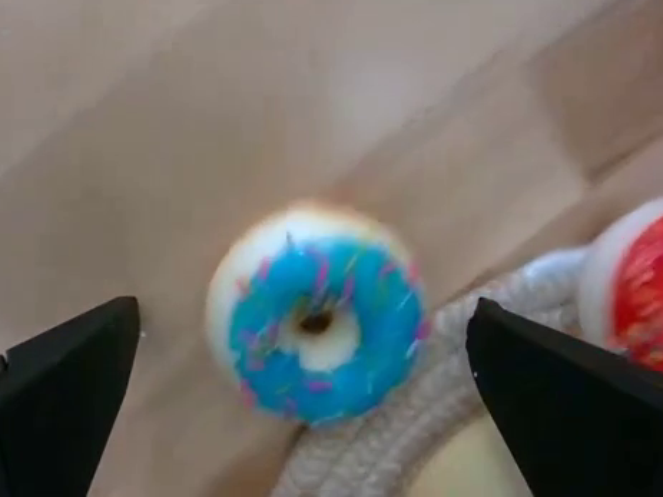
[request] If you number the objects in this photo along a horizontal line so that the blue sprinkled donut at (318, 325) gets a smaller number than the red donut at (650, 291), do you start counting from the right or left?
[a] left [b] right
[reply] [a]
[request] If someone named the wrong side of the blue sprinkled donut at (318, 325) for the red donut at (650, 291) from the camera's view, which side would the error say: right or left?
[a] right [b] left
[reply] [b]
